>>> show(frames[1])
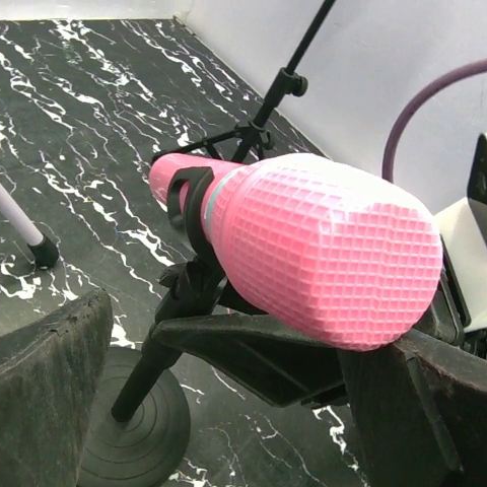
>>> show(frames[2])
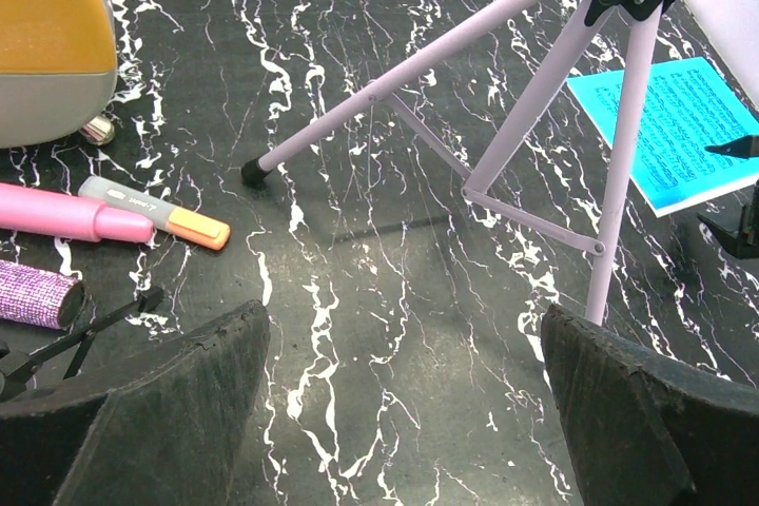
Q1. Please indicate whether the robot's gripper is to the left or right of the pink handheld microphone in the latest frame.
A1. right

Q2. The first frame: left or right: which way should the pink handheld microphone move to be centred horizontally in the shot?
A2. left

